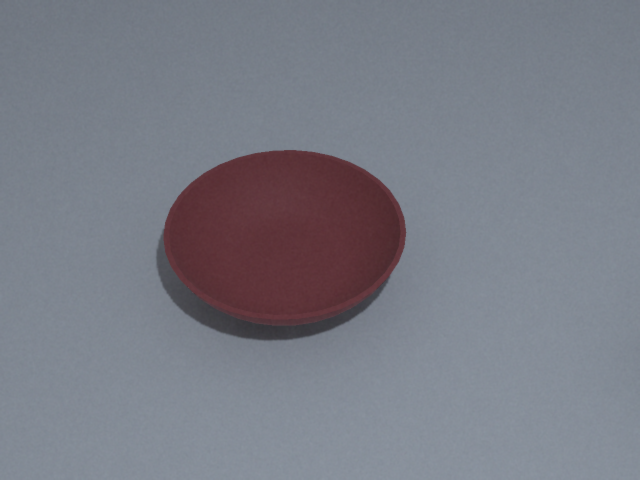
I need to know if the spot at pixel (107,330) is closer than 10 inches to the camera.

No.

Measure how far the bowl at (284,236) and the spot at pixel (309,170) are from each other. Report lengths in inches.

1.6

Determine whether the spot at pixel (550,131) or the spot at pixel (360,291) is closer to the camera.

spot at pixel (360,291)

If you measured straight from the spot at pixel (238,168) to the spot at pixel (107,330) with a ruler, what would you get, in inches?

4.7

